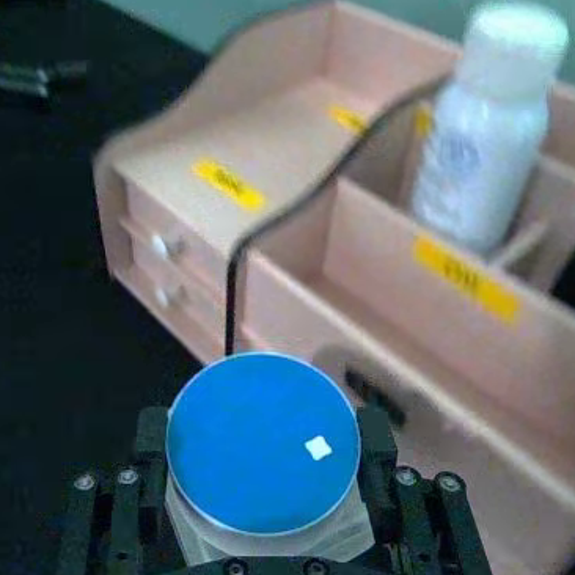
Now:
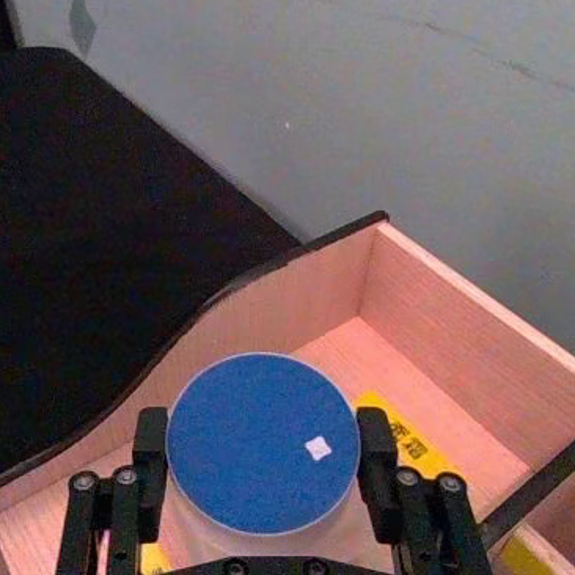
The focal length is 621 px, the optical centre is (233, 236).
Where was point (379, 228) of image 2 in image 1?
[338, 2]
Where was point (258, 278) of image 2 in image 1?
[267, 19]
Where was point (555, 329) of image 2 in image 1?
hidden
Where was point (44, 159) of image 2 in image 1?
[61, 47]
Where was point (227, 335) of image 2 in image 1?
[249, 60]
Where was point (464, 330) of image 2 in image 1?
[393, 51]
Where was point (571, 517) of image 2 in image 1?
hidden
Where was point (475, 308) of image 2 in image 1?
[399, 31]
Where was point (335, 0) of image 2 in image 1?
out of view
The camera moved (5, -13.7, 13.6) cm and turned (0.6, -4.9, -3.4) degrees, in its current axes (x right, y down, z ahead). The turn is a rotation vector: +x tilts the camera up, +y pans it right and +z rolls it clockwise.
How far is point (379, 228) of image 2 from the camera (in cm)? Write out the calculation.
Match in image 1: (338, 2)
Lens distortion: small
Without the rotation = (338, 2) rotated by (-0.6, 4.9, 3.4) degrees = (407, 13)
Parallax in y = 13 - 228 = -215 px
Pixels from centre = 13 - 236 = -223 px
Depth = (focal length * move down - pixels from centre * move ahead) / parallax = (621 * (-13.7) - (-223) * 13.6) / (-215) = (-8507.7 - (-3032.8)) / (-215) = -5474.9 / (-215) = 25.5 cm
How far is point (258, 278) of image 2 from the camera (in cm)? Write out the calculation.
Match in image 1: (267, 19)
Lens distortion: small
Without the rotation = (267, 19) rotated by (-0.6, 4.9, 3.4) degrees = (333, 28)
Parallax in y = 28 - 278 = -250 px
Pixels from centre = 28 - 236 = -208 px
Depth = (focal length * move down - pixels from centre * move ahead) / parallax = (621 * (-13.7) - (-208) * 13.6) / (-250) = (-8507.7 - (-2828.8)) / (-250) = -5678.9 / (-250) = 22.7 cm
